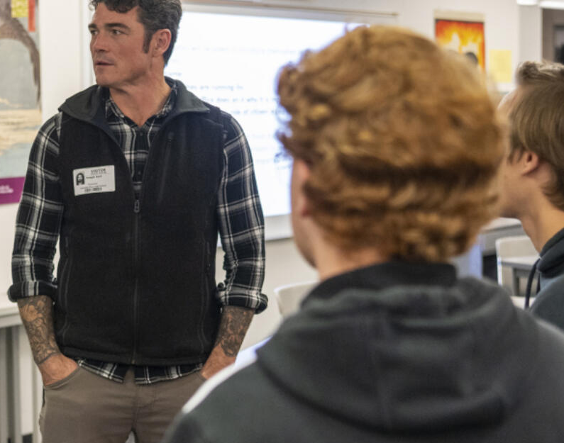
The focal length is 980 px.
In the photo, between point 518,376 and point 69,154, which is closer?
point 518,376

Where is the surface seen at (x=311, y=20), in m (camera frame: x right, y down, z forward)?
(0.16, -1.09, 5.35)

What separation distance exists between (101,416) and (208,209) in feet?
1.69

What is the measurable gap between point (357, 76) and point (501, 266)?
174 inches

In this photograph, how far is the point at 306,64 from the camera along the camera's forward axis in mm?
819

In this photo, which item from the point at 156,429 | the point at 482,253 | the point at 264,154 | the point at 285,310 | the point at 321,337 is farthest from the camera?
the point at 482,253

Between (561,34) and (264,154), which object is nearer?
(264,154)

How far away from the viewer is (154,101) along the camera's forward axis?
2.24 metres

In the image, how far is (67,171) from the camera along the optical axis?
2.15 meters

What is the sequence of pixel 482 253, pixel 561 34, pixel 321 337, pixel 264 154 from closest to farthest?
pixel 321 337 → pixel 264 154 → pixel 482 253 → pixel 561 34

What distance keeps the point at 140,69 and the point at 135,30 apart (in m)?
0.12

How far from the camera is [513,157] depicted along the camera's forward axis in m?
1.39

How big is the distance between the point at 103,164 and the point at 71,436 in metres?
0.59

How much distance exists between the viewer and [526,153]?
1378 millimetres

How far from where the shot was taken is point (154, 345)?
2.12 m

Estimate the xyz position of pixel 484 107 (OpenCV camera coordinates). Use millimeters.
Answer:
(165, -93, 797)

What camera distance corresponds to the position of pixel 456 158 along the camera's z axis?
779mm

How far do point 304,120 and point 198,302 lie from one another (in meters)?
1.42

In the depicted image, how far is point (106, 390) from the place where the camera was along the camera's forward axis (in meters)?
2.10

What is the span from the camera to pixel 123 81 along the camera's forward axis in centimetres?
220

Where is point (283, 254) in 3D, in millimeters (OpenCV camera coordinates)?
(8, 179, 5337)

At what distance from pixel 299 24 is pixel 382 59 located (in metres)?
4.62

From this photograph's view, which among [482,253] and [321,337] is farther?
[482,253]
